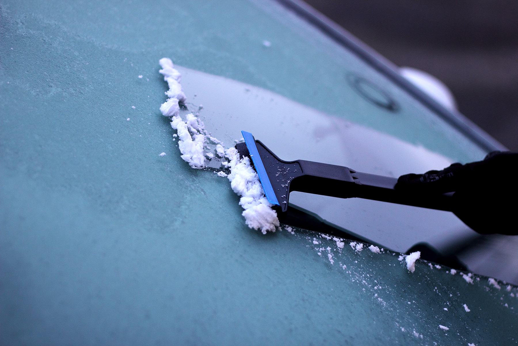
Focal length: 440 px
- Okay, and how long is the plastic scraper head at x=270, y=170? Give it in millimetres. Just the number.
= 90
- Range to the blue scraper blade at x=260, y=167? Give it in millimetres. Just the number.
= 452
